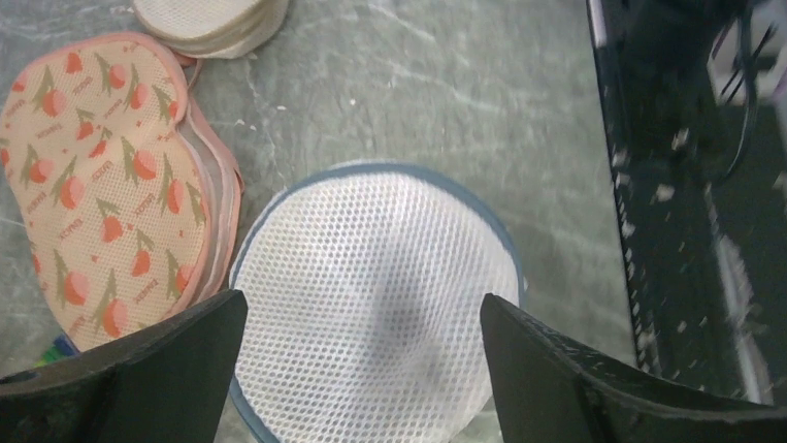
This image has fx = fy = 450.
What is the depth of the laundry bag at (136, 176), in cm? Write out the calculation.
Actual span ≈ 18.2 cm
Edges: (22, 217), (224, 145)
Span in pixels = √((224 − 22)² + (217 − 145)²) = 214 px
Distance = focal length × actual span / span in pixels = 450 × 18.2 / 214 = 38.3 cm
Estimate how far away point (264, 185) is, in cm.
38.6
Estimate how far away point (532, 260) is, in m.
0.33
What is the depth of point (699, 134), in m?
0.34
